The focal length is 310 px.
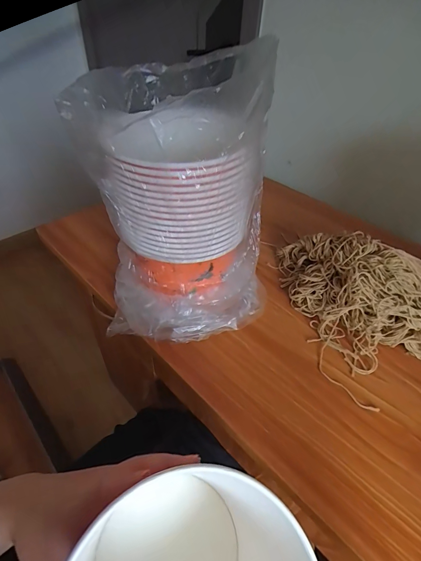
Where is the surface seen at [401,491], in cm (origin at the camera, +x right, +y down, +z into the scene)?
(19.9, 22.0, 31.8)

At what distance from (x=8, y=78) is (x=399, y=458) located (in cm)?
58.0

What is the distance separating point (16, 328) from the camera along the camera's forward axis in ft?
6.004

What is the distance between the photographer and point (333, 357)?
1.398ft

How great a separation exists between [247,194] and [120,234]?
154 mm

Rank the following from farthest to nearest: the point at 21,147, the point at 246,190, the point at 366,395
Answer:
the point at 21,147
the point at 366,395
the point at 246,190

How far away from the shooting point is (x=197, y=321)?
42.2cm

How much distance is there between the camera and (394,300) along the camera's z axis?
0.423m

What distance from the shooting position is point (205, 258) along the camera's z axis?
363mm

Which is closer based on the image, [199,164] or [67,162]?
[199,164]

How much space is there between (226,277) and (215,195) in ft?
0.423

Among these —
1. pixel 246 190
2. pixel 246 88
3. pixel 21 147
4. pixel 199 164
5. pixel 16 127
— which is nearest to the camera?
pixel 246 88

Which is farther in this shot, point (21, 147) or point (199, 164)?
point (21, 147)

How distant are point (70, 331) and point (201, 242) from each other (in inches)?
72.32

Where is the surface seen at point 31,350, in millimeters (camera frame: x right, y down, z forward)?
(-1090, 427, 1862)

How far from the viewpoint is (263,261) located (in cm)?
55.9

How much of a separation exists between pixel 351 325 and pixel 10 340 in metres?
1.959

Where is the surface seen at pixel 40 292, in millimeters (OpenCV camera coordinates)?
(-998, 71, 1795)

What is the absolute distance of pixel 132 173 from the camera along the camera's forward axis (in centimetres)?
29.2

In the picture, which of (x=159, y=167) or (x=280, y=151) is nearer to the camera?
(x=159, y=167)

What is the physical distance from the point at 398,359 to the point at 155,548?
37.0 cm

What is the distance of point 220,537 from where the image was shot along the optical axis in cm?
28.7

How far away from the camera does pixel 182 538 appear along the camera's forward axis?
0.282 m
